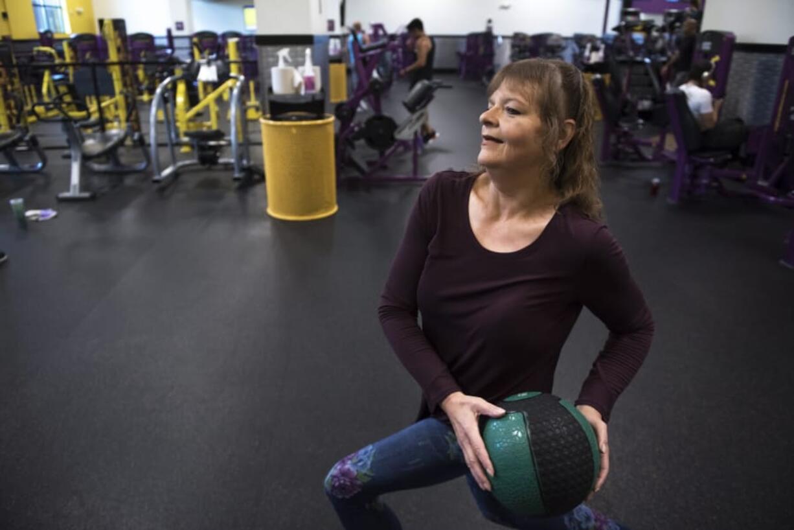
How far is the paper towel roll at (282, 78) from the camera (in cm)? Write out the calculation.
Edge pixels: (283, 66), (283, 94)
Real size ≈ 22.3 cm
Apparent size = 94 − 66 = 28 px
Focal length ≈ 580 px
Distance = focal length × real size ÷ apparent size = 580 × 22.3 ÷ 28 = 461.9 cm
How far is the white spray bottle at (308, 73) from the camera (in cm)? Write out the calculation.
Edge pixels: (308, 48), (309, 93)
Real size ≈ 38.0 cm
Apparent size = √((309 − 308)² + (93 − 48)²) = 45 px
Distance = focal length × real size ÷ apparent size = 580 × 38.0 ÷ 45 = 489.8 cm
